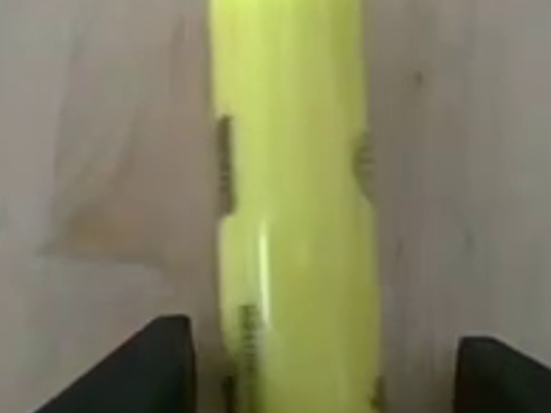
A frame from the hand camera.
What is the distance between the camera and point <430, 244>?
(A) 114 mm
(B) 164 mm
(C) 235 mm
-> A
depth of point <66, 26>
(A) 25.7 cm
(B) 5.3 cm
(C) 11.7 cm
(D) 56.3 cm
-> C
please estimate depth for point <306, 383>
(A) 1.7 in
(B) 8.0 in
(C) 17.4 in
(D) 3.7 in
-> D
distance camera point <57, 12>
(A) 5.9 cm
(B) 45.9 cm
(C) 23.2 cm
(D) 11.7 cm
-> D
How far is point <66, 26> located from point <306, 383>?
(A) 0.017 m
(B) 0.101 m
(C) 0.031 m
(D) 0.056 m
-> D
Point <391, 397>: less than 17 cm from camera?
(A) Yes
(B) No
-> A
